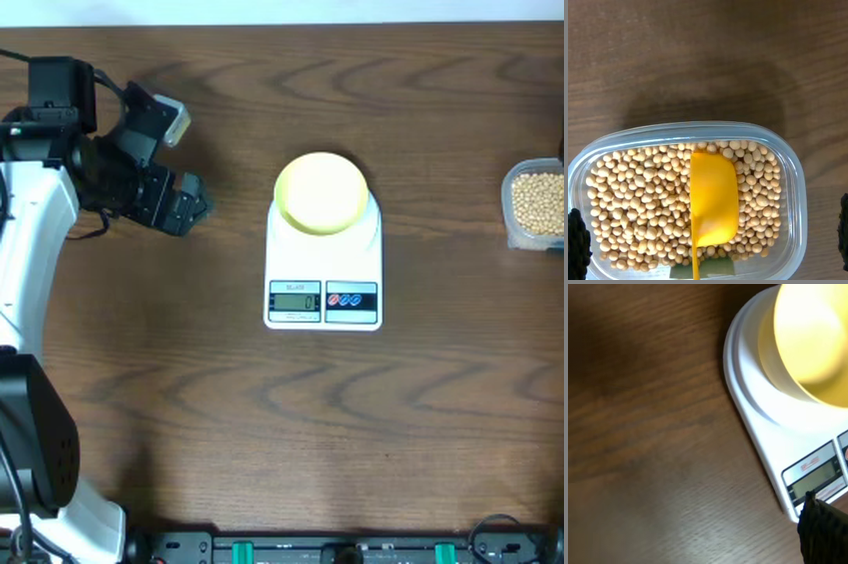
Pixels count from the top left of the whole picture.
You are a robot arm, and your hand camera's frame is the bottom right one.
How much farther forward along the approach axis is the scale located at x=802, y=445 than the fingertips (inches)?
about 5.6 in

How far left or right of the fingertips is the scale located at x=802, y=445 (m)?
right by 0.117 m

